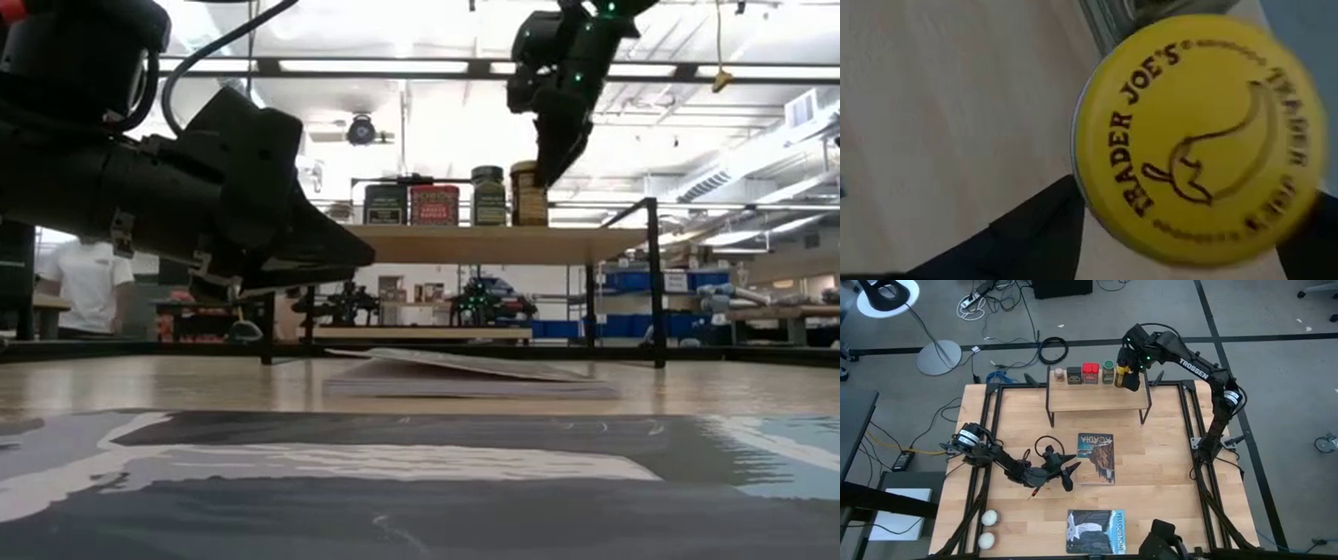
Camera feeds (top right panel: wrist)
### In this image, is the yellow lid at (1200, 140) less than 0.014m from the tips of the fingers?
No

